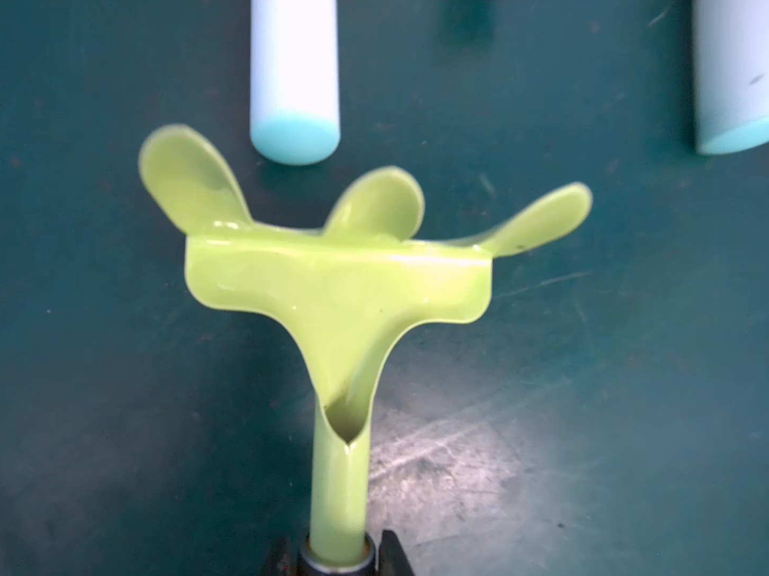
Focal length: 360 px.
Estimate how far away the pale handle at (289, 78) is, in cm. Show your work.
Physical span ≈ 2.4 cm
Edges: (250, 78), (338, 78)
Apparent span = 338 − 250 = 88 px
Depth = focal length × physical span / apparent span = 360 × 2.4 / 88 = 9.8 cm
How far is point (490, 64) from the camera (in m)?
0.124
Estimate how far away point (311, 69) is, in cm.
9.4
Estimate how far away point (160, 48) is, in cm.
10.7
